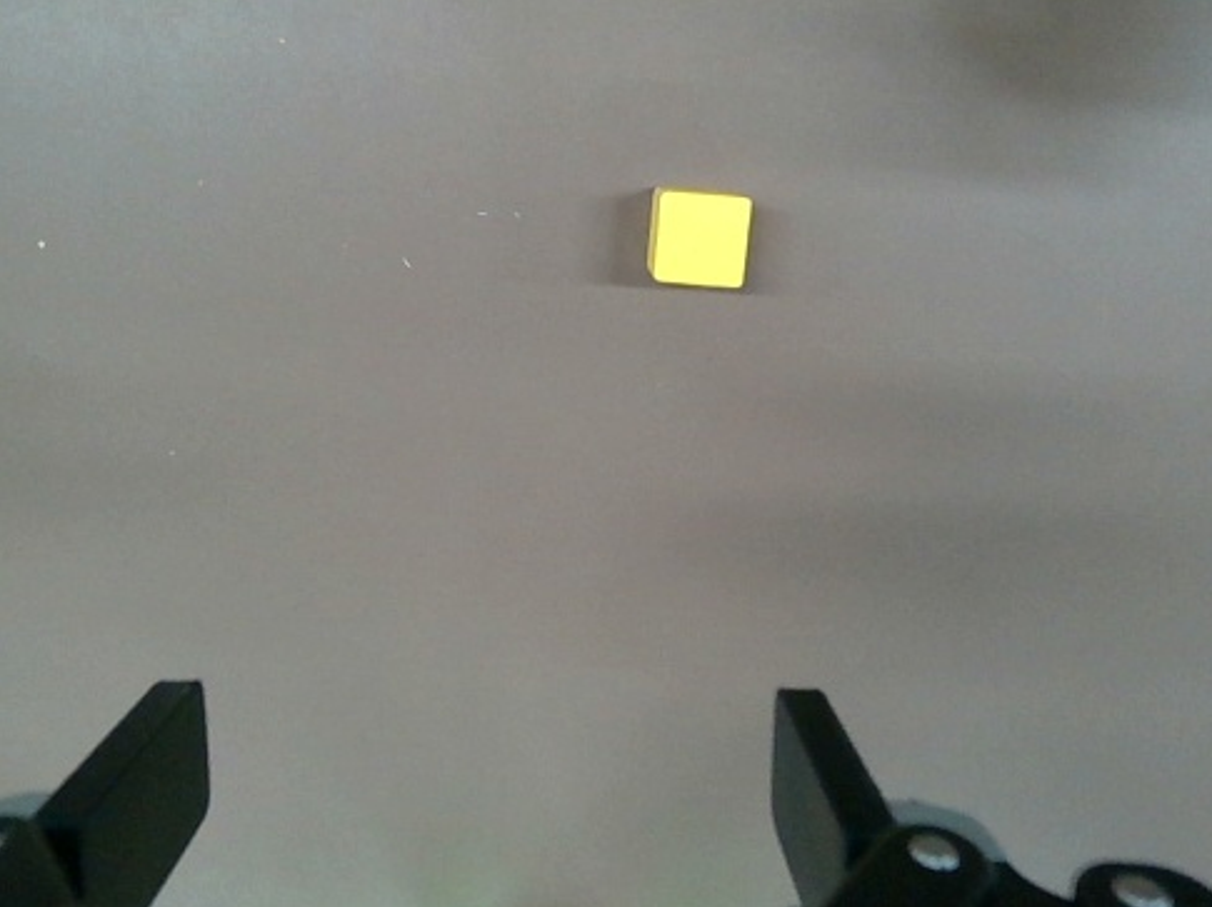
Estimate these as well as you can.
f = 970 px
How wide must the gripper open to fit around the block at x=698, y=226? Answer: 5.4 centimetres
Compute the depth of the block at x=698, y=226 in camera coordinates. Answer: 52.9 centimetres
